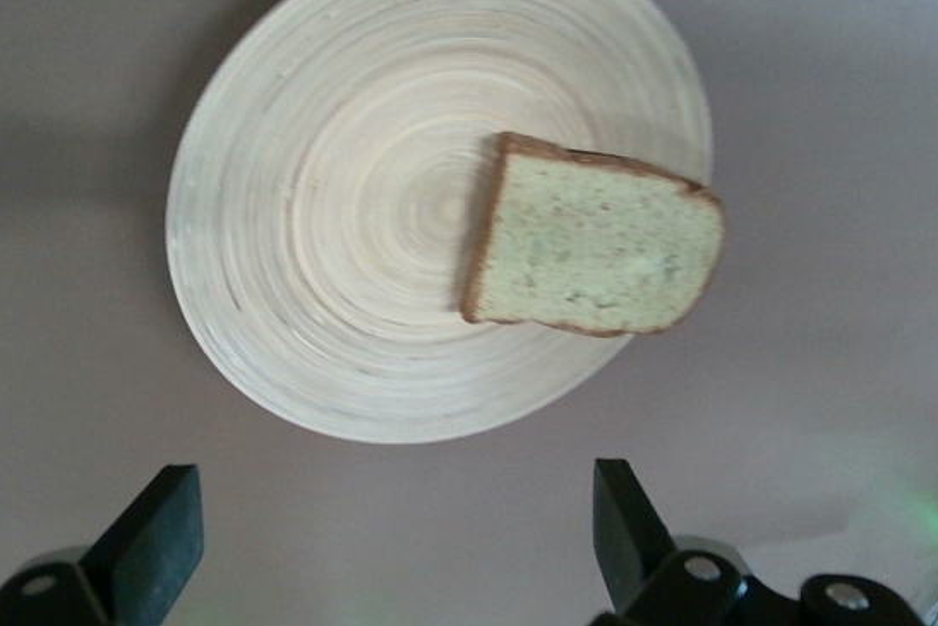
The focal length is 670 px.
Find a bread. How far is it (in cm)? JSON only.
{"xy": [599, 246], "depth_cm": 38.7}
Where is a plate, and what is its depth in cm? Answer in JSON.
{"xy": [328, 180], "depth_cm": 35.3}
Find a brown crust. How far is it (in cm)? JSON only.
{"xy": [511, 143], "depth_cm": 35.9}
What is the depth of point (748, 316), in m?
0.526
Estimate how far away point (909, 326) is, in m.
0.604
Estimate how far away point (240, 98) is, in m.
0.297
